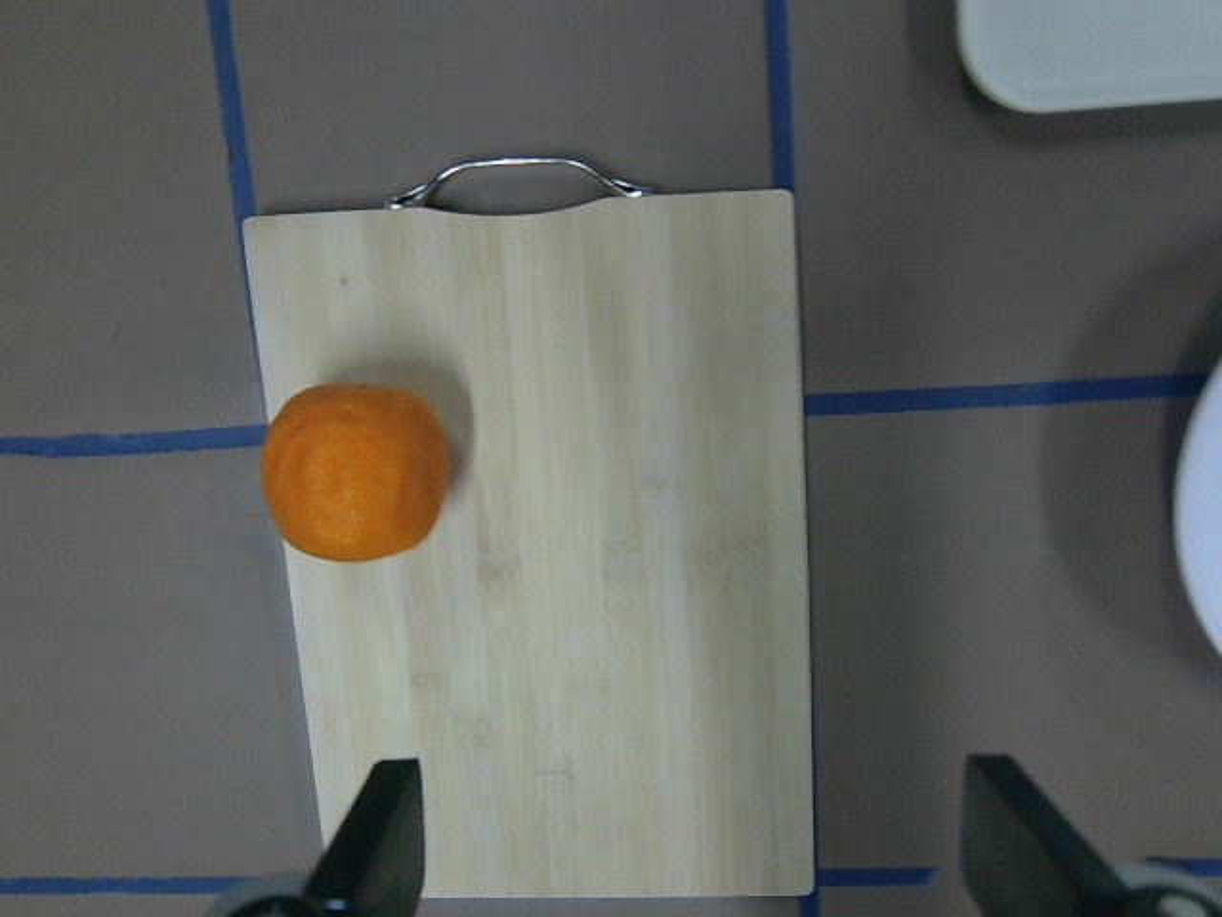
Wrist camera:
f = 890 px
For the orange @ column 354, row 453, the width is 3in.
